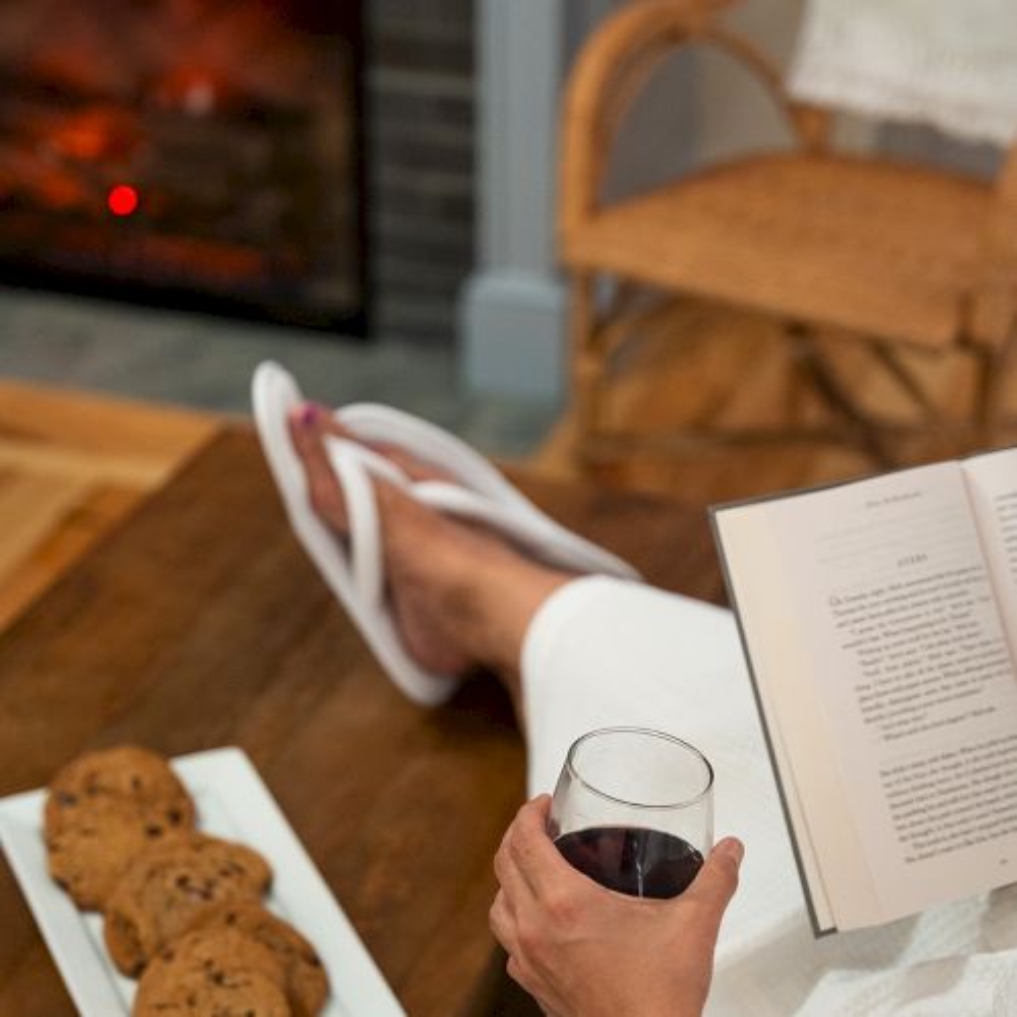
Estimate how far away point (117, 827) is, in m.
1.598
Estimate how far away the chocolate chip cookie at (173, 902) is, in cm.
153.3
